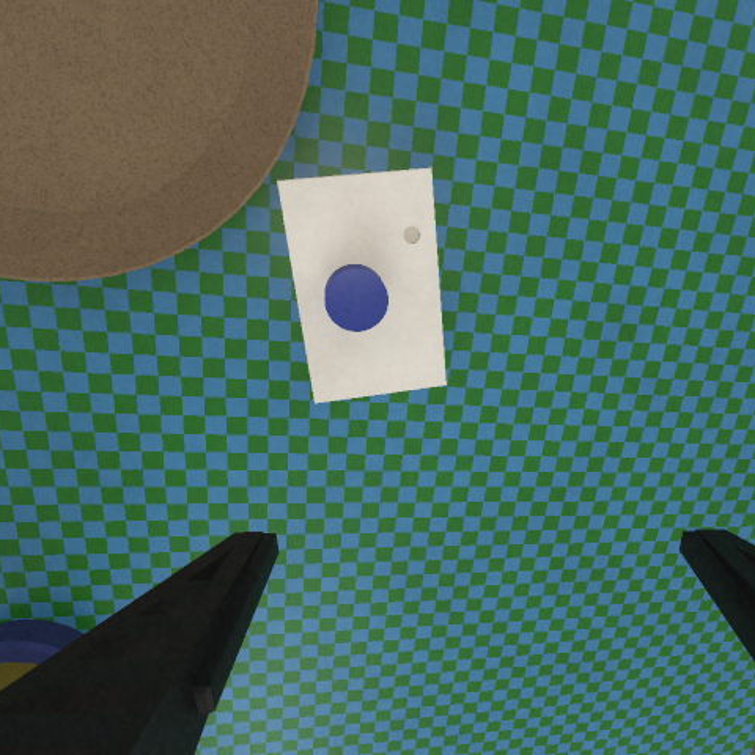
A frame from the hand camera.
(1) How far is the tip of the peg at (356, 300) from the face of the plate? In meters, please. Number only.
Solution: 0.017
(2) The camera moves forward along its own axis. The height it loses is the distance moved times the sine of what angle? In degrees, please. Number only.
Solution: 69
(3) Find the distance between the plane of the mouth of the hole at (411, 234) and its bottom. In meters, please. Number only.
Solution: 0.004
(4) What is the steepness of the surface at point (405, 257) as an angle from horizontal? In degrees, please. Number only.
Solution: 0
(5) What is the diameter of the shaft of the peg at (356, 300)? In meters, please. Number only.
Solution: 0.032
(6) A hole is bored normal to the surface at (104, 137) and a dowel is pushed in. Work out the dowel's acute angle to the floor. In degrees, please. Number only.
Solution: 90
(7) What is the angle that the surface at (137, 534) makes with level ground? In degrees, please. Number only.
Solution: 0
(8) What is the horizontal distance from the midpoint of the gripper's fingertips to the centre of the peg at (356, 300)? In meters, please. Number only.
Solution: 0.012
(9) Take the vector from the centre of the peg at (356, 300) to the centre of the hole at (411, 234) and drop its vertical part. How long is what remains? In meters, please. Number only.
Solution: 0.043
